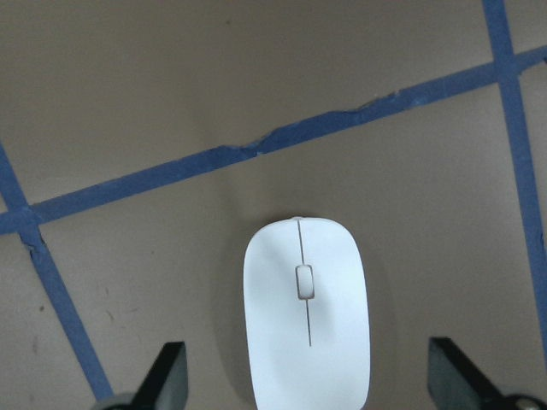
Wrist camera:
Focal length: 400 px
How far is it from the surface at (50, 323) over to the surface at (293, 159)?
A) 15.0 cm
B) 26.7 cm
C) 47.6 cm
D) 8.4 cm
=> A) 15.0 cm
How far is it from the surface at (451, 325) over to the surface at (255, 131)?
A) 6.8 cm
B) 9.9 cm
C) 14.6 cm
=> C) 14.6 cm
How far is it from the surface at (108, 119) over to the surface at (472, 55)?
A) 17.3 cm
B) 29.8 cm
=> A) 17.3 cm
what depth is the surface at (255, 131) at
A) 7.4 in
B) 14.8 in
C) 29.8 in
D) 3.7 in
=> A) 7.4 in
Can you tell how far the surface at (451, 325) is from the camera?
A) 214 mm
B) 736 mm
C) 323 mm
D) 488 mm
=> A) 214 mm
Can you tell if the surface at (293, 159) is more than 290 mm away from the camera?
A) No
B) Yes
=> A) No
